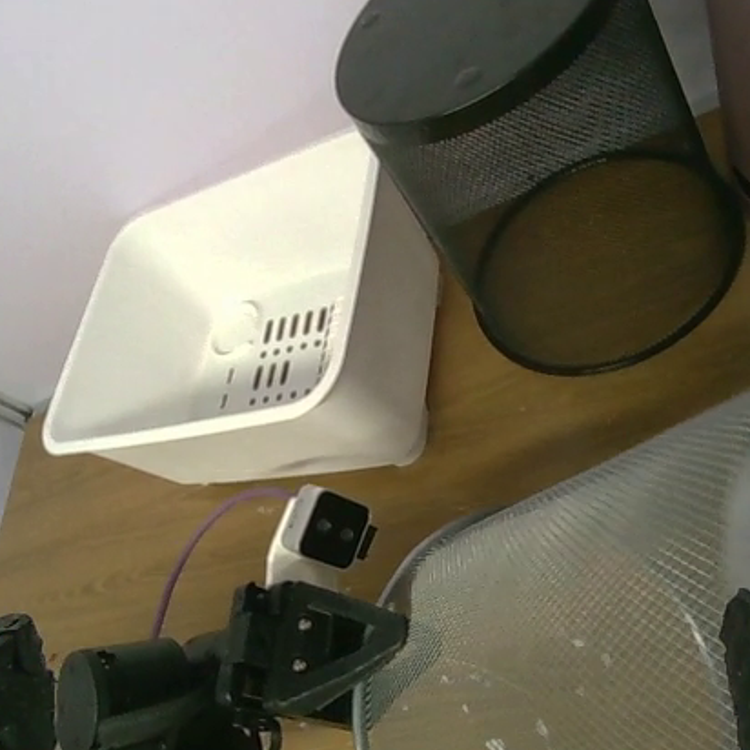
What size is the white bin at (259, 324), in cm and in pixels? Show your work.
Actual span ≈ 35.5 cm
Edge pixels: (80, 324), (435, 295)
Apparent span = √((435 - 80)² + (324 - 295)²) = 356 px
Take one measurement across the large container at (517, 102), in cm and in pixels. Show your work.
Actual span ≈ 19.4 cm
Edge pixels: (414, 209), (681, 92)
Apparent span = √((681 - 414)² + (209 - 92)²) = 292 px
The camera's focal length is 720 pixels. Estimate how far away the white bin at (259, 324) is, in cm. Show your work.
Depth = focal length · actual span / apparent span = 720 · 35.5 / 356 = 71.8 cm
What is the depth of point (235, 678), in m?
0.372
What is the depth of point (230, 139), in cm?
68.3
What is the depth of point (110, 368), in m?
0.721
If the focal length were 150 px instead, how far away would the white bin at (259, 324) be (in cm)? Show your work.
Depth = focal length · actual span / apparent span = 150 · 35.5 / 356 = 15.0 cm
